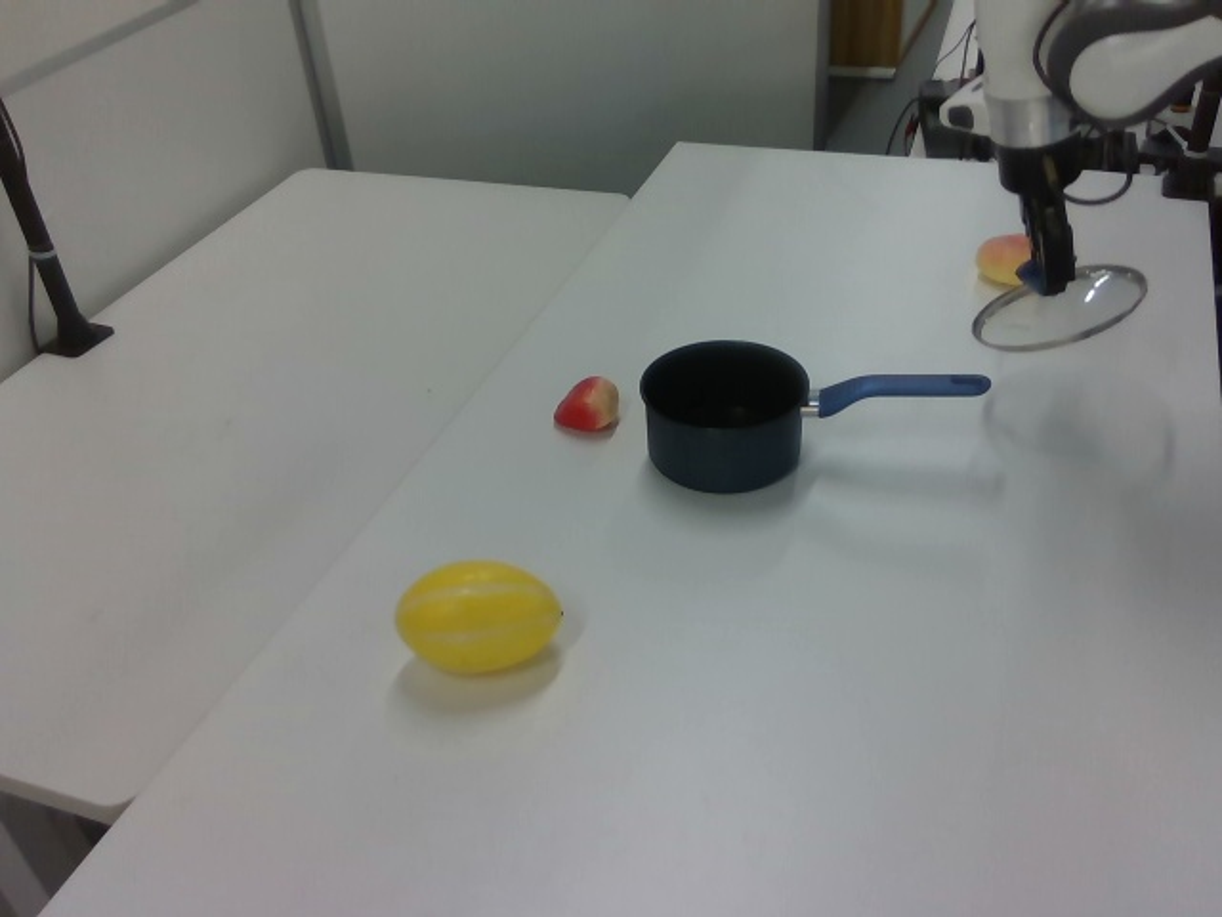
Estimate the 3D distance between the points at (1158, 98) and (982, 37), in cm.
17.7
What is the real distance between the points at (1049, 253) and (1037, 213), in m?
0.040
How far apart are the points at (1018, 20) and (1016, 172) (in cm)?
15.3
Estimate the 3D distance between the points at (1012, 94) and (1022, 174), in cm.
8.4
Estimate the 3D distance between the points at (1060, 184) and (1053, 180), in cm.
0.9
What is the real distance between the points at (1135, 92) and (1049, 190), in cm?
19.3
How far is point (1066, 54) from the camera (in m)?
0.911
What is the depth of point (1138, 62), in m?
0.879
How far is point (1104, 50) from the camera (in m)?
0.885
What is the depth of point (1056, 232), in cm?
108.2
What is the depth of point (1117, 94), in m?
0.897
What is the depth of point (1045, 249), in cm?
109.3
